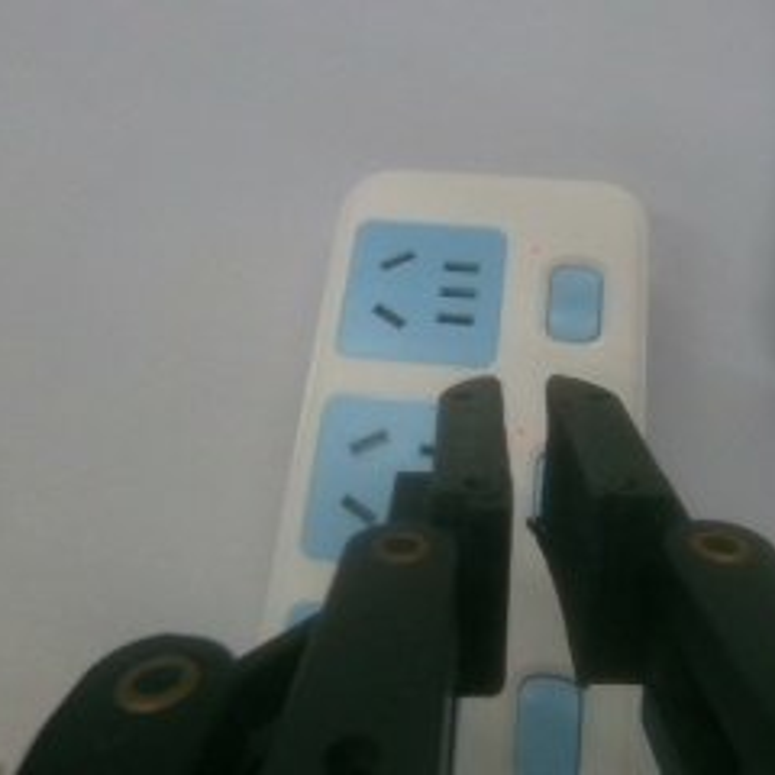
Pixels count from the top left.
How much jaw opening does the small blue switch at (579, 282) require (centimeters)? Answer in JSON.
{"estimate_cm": 1.1}

